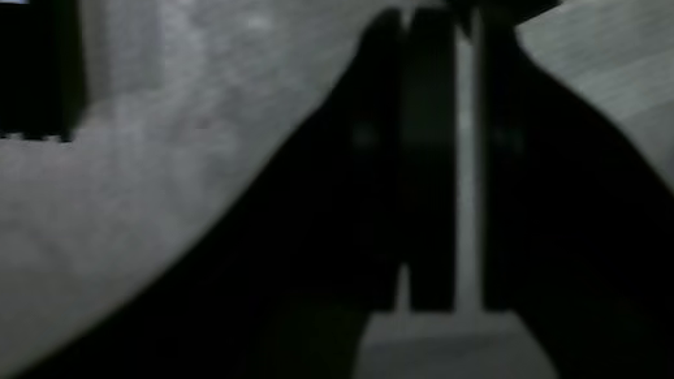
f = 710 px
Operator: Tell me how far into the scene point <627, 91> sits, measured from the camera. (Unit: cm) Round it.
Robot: about 62 centimetres
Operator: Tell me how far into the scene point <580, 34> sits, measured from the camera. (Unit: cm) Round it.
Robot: about 58 centimetres
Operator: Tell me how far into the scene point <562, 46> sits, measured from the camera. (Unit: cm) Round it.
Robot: about 59 centimetres
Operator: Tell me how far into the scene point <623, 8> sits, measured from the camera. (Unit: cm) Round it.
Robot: about 57 centimetres
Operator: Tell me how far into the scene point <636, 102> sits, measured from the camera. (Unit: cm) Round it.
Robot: about 63 centimetres
